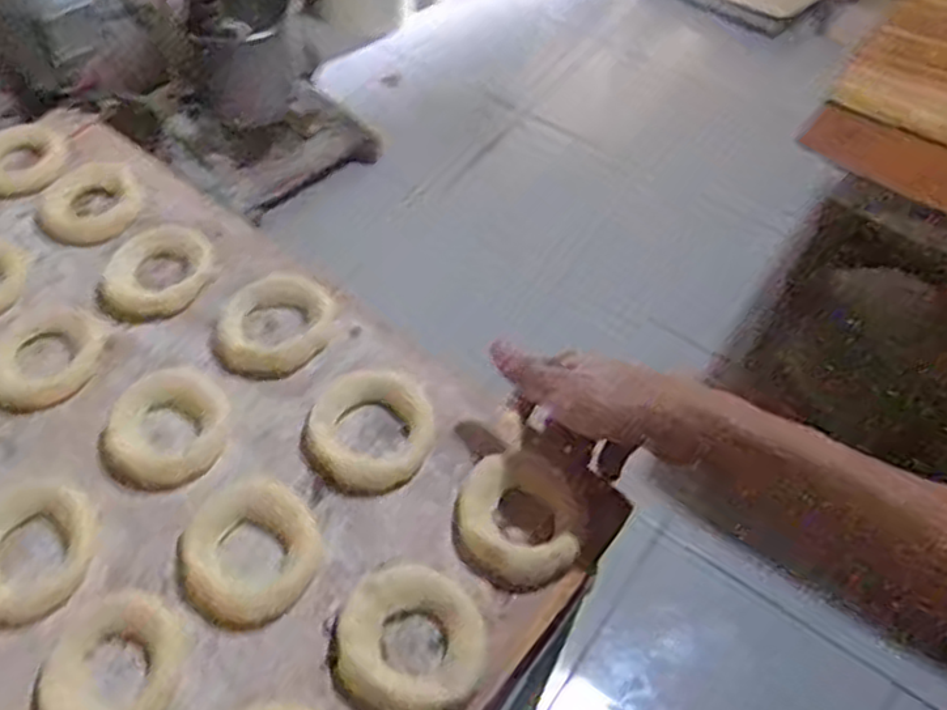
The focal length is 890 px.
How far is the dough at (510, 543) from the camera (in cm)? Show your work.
Edge pixels: (518, 447), (518, 592)
True size: about 8.8 cm
Size in pixels = 592 - 447 = 145 px
Distance = focal length * true size / size in pixels = 890 * 8.8 / 145 = 54.0 cm
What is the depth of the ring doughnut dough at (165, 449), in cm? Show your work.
Edge pixels: (100, 435), (226, 435)
True size: about 8.3 cm
Size in pixels = 226 - 100 = 126 px
Distance = focal length * true size / size in pixels = 890 * 8.3 / 126 = 58.6 cm
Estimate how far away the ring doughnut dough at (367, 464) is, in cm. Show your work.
Edge pixels: (302, 433), (436, 433)
True size: about 8.7 cm
Size in pixels = 436 - 302 = 134 px
Distance = focal length * true size / size in pixels = 890 * 8.7 / 134 = 57.8 cm
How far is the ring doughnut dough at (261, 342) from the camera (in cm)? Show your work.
Edge pixels: (214, 328), (334, 327)
True size: about 8.6 cm
Size in pixels = sqrt((334 - 214)^2 + (328 - 327)^2) = 120 px
Distance = focal length * true size / size in pixels = 890 * 8.6 / 120 = 63.8 cm
